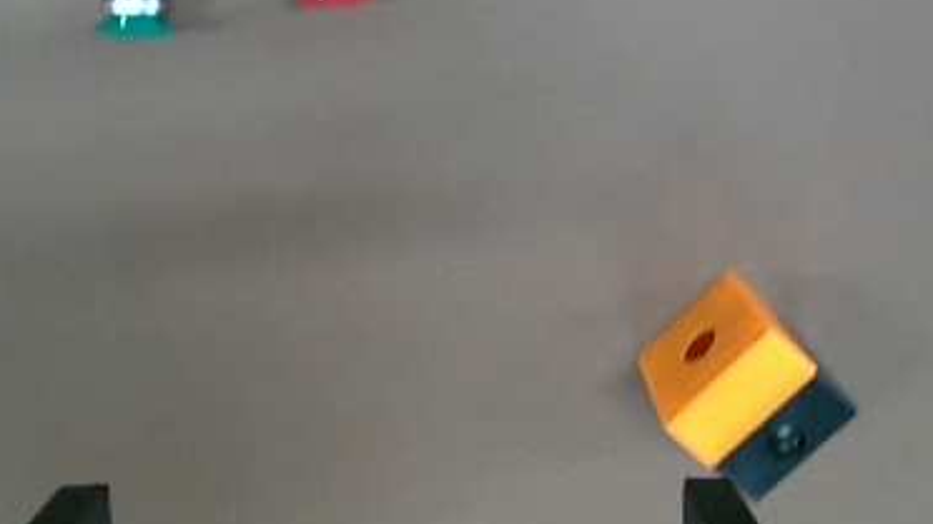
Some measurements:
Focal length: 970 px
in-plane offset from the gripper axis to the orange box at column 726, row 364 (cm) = 14.1 right and 8.2 down
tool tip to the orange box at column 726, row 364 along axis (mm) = 297
